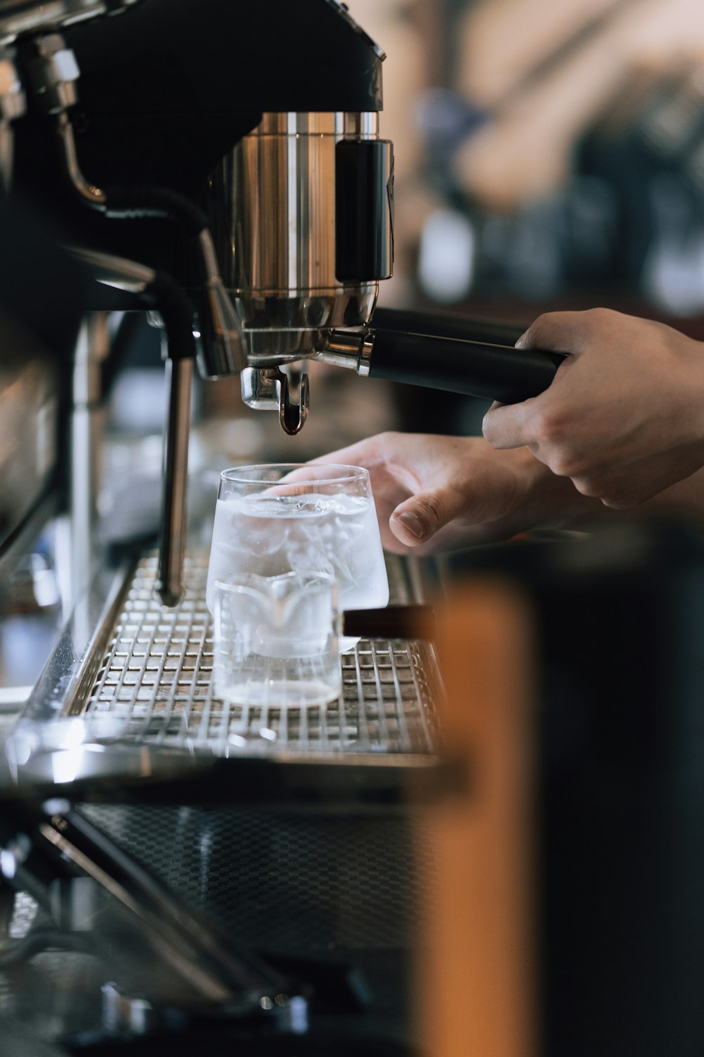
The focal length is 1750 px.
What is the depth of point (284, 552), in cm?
84.4
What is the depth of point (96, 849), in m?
0.78
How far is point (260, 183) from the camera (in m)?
0.79
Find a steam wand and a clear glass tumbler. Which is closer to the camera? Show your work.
Steam wand: pixel (167, 292), depth ≈ 74.7 cm
Clear glass tumbler: pixel (300, 528), depth ≈ 84.4 cm
Compare the depths: 74.7 < 84.4
Answer: steam wand
